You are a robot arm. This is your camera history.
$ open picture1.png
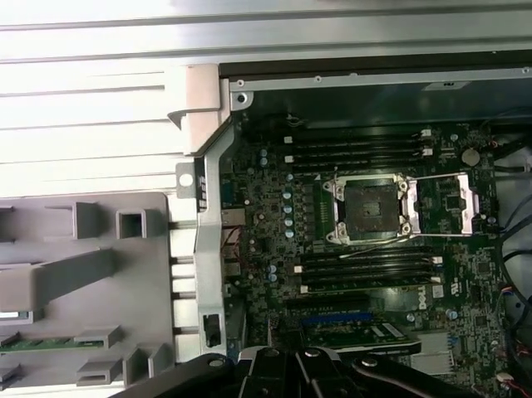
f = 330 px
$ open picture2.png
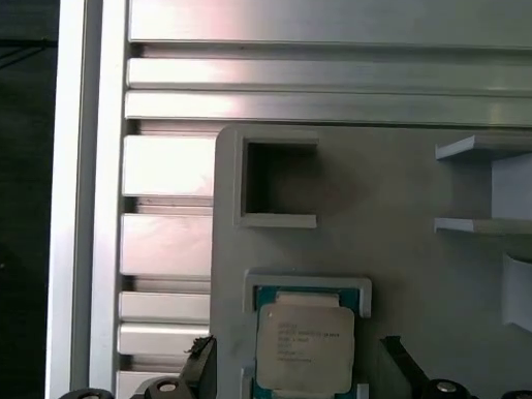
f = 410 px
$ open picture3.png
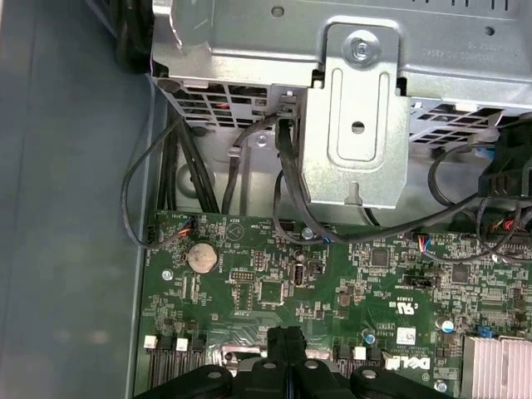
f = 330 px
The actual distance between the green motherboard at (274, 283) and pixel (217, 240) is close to 4.9cm.
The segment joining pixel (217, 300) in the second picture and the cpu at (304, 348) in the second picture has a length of 4.8cm.
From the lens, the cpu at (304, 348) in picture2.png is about 18.3cm away.
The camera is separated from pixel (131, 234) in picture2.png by 21.0cm.
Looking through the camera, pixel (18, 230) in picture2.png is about 106.2cm away.
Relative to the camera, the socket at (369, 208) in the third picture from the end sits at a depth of 35.7cm.
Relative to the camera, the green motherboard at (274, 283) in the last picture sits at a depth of 22.8cm.
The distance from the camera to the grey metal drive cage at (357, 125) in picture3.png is 15.3cm.
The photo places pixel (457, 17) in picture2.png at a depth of 20.3cm.
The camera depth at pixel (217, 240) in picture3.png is 22.9cm.
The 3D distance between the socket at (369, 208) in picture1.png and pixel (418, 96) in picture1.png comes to 13.3cm.
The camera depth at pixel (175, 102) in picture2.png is 20.9cm.
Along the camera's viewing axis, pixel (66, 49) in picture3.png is 12.6cm out.
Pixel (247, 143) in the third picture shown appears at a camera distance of 24.5cm.
